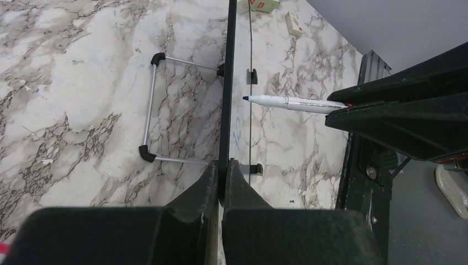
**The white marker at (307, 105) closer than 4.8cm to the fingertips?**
no

